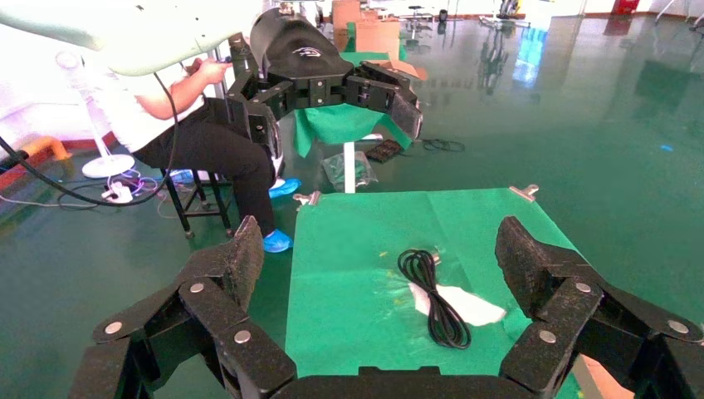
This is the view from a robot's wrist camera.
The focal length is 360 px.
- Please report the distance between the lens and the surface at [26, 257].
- That's 1.71 meters.
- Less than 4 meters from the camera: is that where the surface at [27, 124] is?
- yes
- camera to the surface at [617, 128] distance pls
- 2.64 meters from the camera.
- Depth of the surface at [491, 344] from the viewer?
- 0.55 meters or so.
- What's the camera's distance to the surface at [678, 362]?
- Approximately 0.08 meters.
